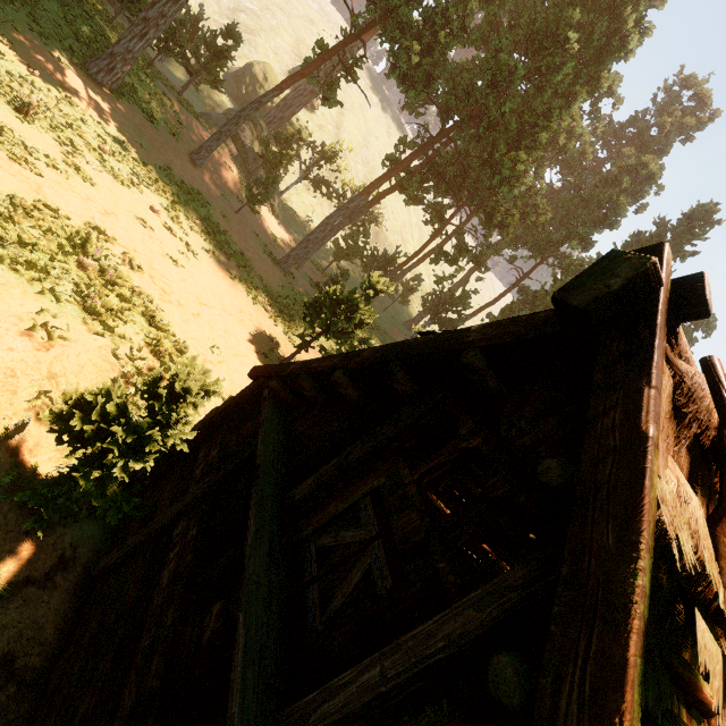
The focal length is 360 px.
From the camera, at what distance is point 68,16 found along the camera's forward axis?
648 inches

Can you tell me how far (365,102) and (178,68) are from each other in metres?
45.1

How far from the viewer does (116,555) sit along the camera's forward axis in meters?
5.62

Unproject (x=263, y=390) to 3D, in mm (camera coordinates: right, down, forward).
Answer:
(-1725, 483, 6309)

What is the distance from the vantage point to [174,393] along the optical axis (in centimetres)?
514

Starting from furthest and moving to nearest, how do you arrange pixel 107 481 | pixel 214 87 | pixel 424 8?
pixel 214 87, pixel 424 8, pixel 107 481

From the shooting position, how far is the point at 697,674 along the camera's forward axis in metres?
2.00

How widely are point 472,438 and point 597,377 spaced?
1.29m

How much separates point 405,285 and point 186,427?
4069cm

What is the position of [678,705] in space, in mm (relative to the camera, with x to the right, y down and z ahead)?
(1718, 1860, 1974)

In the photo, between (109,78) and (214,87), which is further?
(214,87)

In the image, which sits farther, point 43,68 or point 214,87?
point 214,87

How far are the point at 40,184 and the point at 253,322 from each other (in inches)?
348

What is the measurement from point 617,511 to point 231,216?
84.2ft

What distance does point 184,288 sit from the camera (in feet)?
40.5

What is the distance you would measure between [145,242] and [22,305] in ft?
22.0

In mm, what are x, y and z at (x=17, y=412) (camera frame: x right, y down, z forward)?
(-5631, 804, 5918)

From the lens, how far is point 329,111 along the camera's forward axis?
56094 millimetres

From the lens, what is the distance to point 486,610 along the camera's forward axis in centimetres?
230

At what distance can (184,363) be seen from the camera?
5219 millimetres

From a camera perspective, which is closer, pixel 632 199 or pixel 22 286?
pixel 22 286

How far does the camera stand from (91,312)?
7.65m

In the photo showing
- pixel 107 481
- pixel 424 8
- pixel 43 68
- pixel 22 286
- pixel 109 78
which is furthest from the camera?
pixel 424 8
